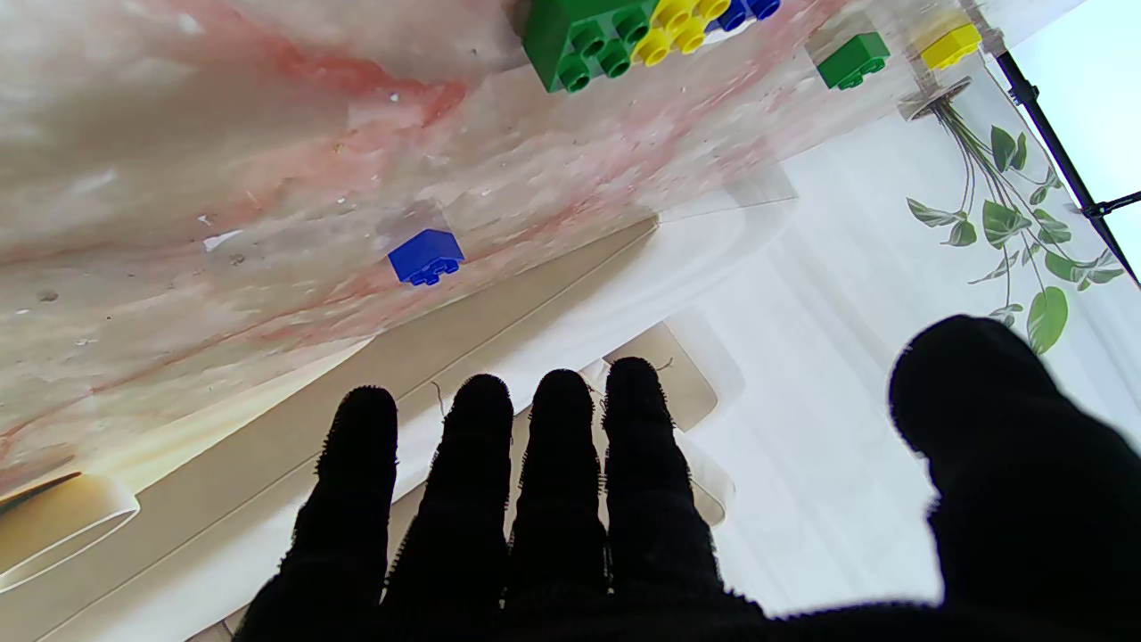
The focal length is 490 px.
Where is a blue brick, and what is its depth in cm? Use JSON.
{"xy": [430, 257], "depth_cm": 28.5}
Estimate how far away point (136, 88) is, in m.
0.112
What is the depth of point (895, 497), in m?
0.603
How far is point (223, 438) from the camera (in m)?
0.423
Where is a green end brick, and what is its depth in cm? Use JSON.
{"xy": [861, 56], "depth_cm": 33.4}
